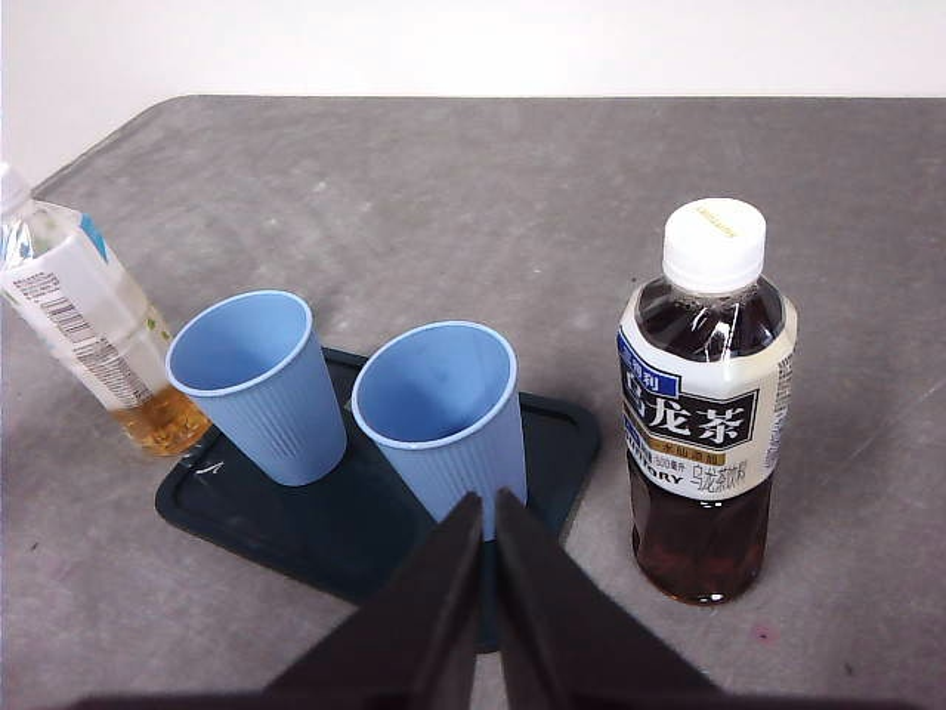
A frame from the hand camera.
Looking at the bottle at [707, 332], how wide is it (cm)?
5.4 cm

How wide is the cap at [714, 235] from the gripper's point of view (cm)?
2.8 cm

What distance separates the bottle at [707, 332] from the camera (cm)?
20.8 cm

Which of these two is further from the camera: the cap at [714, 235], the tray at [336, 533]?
the tray

